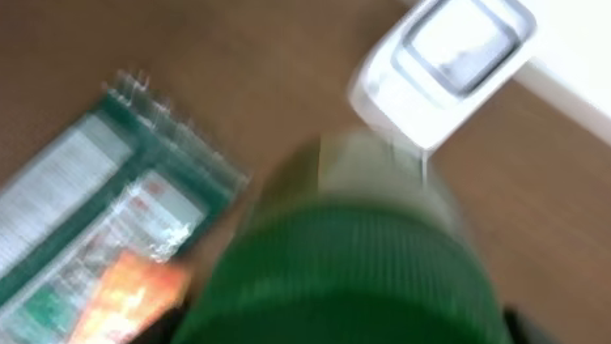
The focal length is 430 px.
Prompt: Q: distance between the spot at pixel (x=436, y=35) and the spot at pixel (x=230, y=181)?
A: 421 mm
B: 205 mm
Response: B

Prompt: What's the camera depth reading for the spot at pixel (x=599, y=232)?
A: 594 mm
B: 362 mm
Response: B

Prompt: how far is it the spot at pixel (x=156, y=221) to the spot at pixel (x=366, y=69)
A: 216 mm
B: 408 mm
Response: A

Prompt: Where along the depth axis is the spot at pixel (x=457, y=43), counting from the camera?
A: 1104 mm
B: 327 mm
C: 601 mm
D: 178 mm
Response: B

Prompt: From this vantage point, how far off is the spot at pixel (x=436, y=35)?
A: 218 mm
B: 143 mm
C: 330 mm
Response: C

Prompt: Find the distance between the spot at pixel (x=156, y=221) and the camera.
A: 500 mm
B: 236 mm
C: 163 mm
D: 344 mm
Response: D

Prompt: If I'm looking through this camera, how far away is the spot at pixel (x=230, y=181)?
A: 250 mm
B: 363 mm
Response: B

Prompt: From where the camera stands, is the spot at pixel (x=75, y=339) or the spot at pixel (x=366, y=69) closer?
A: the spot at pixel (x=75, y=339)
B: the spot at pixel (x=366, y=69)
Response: A

